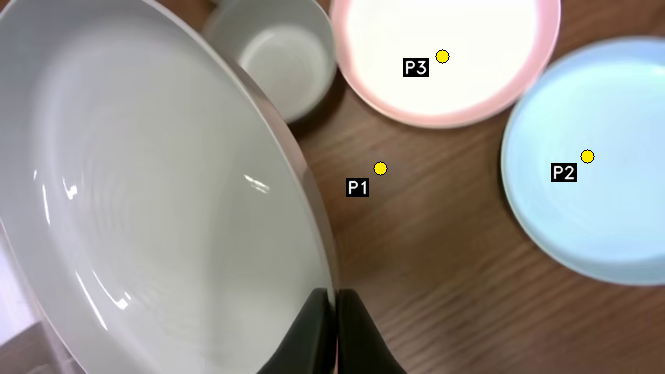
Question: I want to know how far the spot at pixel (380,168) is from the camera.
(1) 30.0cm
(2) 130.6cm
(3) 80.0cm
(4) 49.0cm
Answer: 1

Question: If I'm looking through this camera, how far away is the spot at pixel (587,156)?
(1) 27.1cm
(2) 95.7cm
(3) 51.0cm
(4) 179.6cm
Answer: 1

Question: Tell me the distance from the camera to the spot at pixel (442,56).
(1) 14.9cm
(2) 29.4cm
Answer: 2

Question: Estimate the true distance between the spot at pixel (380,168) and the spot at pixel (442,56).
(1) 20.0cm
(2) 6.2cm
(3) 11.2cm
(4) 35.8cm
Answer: 3

